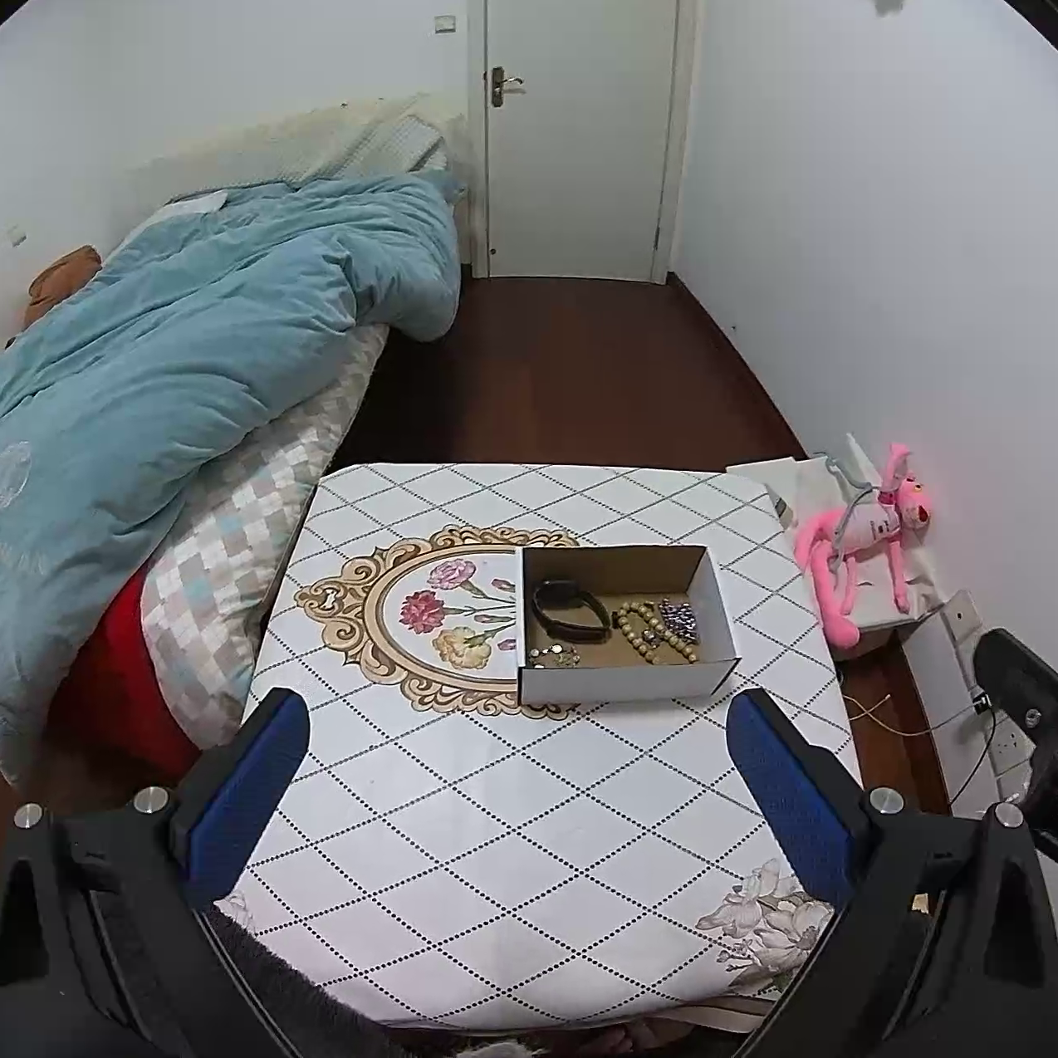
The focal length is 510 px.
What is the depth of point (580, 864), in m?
0.329
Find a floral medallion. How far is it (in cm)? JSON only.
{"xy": [419, 614], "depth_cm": 47.8}
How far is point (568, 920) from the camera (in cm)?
30.0
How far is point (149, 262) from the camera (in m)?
1.152
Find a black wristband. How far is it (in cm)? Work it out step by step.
Pixel: (558, 591)
Opposite edges: (570, 580), (570, 641)
Size in pixels = 641 - 580 = 61 px
Physical size ≈ 5.6 cm
Distance = focal length * physical size / size in pixels = 510 * 5.6 / 61 = 46.8 cm
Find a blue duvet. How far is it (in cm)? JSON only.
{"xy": [87, 422], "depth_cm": 39.4}
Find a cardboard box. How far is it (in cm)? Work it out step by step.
Pixel: (627, 572)
Opposite edges: (625, 545), (629, 701)
Size in pixels = sqrt((629 - 625)^2 + (701 - 545)^2) = 156 px
Physical size ≈ 13.8 cm
Distance = focal length * physical size / size in pixels = 510 * 13.8 / 156 = 45.1 cm
